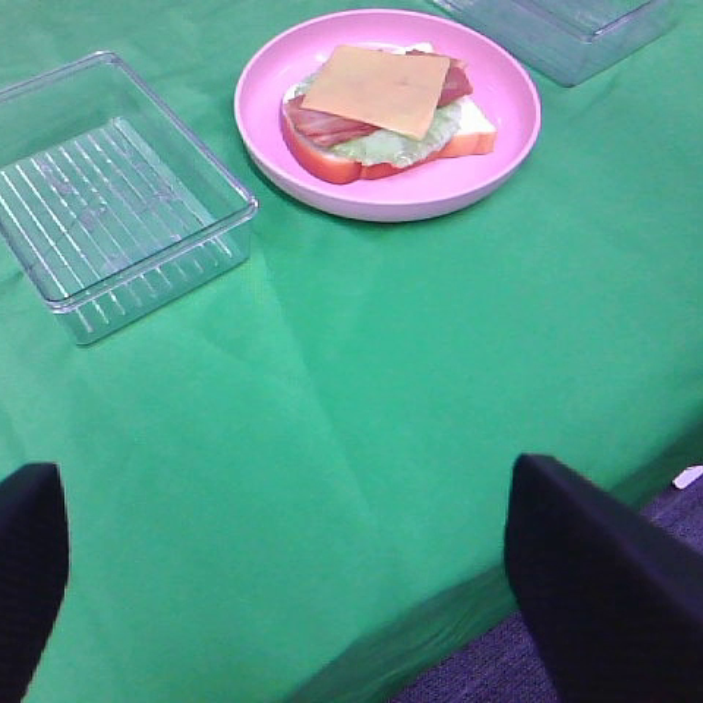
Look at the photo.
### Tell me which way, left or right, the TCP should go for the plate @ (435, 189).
Hmm, right.

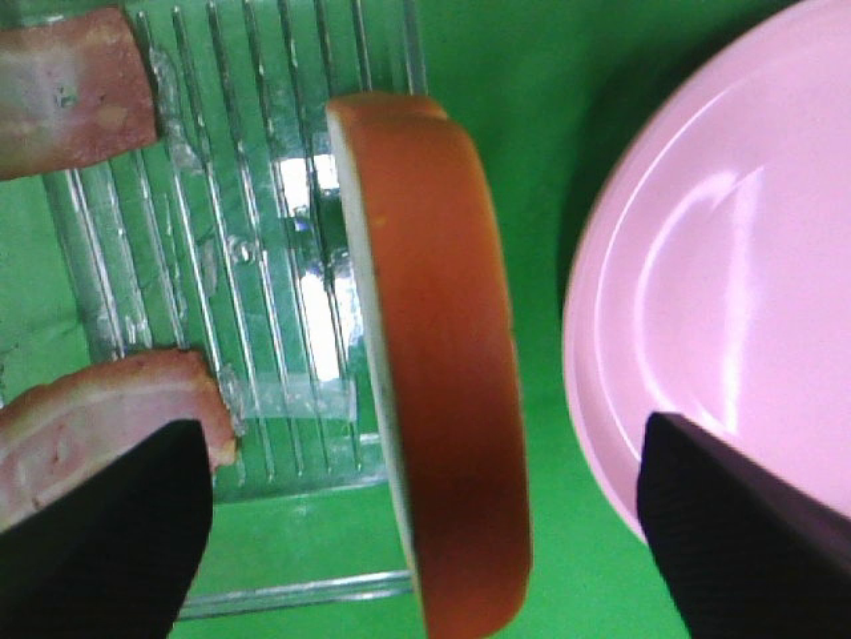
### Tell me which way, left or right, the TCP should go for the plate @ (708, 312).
Hmm, right.

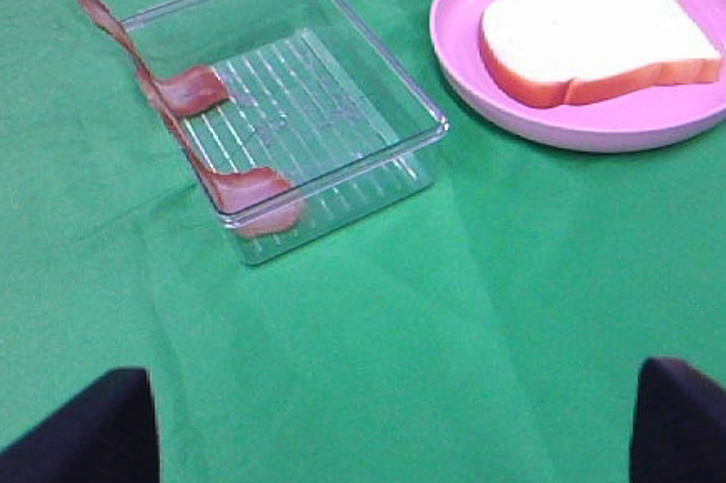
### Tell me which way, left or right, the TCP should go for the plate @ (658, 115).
Hmm, right.

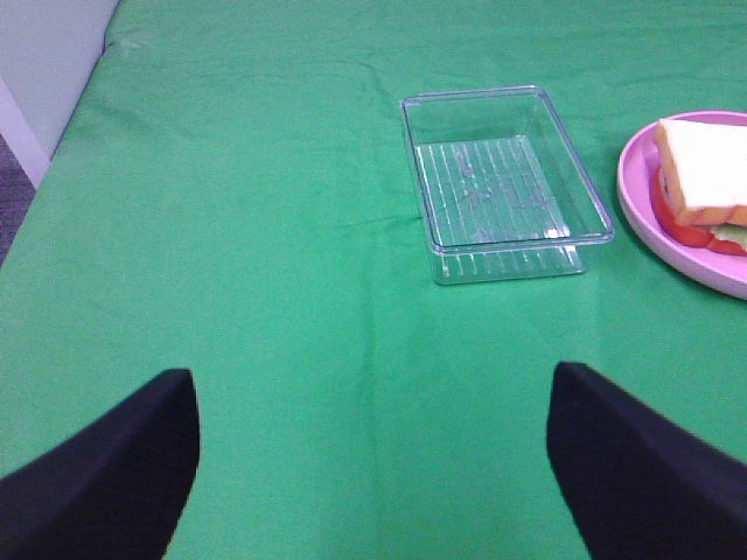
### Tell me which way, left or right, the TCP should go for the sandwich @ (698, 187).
Hmm, right.

